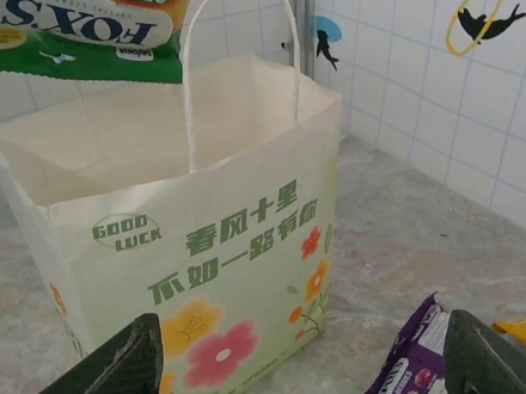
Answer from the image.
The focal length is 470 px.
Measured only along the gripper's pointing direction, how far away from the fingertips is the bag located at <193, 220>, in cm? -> 15.3 cm in the pointing direction.
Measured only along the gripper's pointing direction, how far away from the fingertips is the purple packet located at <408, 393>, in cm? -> 20.1 cm in the pointing direction.
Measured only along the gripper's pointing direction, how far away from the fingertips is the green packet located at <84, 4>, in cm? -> 16.8 cm in the pointing direction.
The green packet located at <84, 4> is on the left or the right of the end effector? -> Left, no doubt.
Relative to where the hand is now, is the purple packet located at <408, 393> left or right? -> Easy: right.
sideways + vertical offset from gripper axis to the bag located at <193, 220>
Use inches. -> The alignment correction needed for the bag located at <193, 220> in the gripper's frame is 2.4 in left and 2.7 in down.
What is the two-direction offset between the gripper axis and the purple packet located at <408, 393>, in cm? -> Move the gripper 9.1 cm right and 27.2 cm down.
